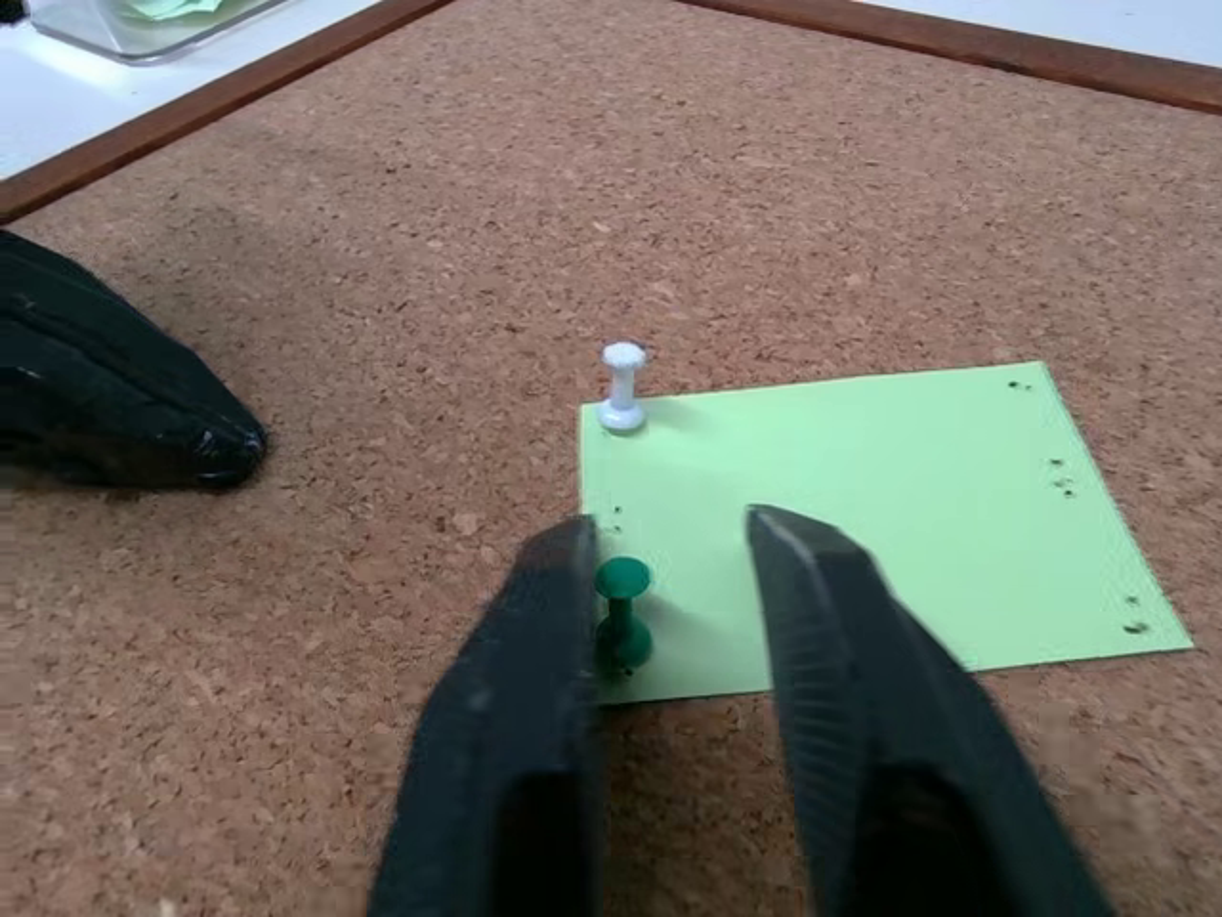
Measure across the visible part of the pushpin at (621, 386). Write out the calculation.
Physical span ≈ 1.4 cm
Opposite edges: (620, 431), (623, 343)
Span in pixels = sqrt((623 - 620)^2 + (431 - 343)^2) = 88 px
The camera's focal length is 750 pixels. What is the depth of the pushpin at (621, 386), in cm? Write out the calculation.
Depth = focal length * physical span / span in pixels = 750 * 1.4 / 88 = 11.9 cm
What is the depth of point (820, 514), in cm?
10.9
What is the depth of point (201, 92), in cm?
21.8
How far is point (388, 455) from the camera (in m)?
0.124
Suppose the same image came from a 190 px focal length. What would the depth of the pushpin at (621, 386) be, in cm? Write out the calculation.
Depth = focal length * physical span / span in pixels = 190 * 1.4 / 88 = 3.0 cm
